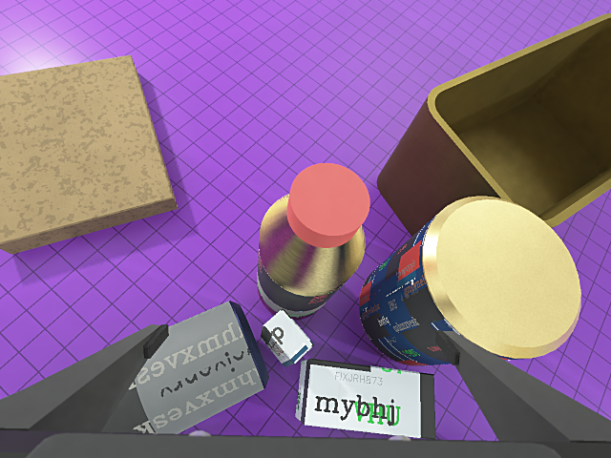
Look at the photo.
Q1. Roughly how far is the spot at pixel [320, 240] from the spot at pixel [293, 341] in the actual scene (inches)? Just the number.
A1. 2.8

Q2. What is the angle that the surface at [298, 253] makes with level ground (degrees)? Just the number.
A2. 65

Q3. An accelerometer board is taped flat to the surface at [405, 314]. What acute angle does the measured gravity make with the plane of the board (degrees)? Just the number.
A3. 0

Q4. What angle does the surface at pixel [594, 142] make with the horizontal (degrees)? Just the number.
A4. 90

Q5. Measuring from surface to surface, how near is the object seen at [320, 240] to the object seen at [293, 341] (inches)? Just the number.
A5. 0.2

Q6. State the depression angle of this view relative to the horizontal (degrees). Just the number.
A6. 66

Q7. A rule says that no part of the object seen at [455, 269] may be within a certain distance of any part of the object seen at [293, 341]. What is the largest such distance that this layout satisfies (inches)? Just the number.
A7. 1.8

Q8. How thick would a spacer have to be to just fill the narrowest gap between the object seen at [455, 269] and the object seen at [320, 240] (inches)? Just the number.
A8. 0.9

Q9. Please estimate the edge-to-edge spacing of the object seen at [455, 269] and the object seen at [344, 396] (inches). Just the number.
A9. 0.2

